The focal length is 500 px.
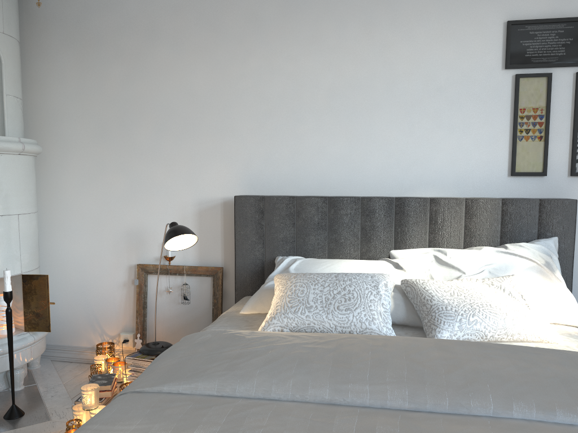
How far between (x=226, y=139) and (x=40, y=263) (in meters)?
1.43

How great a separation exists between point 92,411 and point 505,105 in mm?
2472

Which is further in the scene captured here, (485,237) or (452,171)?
(452,171)

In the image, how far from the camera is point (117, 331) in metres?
3.06

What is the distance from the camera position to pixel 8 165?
2548 mm

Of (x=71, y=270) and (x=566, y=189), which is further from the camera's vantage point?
(x=71, y=270)

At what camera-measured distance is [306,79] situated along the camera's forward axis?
270 cm

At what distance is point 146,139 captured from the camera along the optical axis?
2.91m

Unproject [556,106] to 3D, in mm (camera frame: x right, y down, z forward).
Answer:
(1323, -588, 2472)

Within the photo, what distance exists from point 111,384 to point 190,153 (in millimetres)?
1307

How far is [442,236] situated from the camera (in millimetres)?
2475

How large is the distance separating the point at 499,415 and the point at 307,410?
1.57ft

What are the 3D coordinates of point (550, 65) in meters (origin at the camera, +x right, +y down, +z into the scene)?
(1.28, -0.78, 2.44)

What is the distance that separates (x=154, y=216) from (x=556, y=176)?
2179mm

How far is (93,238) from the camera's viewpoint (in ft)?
9.96

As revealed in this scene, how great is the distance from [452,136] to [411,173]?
0.91 feet

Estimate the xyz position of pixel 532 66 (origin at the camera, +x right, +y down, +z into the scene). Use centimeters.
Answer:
(120, -78, 246)

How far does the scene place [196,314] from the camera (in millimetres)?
2951

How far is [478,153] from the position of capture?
8.41ft

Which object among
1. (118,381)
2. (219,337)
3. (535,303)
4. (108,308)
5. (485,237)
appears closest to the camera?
(219,337)

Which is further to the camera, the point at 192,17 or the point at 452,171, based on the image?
the point at 192,17

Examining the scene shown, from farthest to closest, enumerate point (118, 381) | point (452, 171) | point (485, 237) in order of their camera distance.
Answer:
1. point (118, 381)
2. point (452, 171)
3. point (485, 237)

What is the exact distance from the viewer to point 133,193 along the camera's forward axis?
296cm
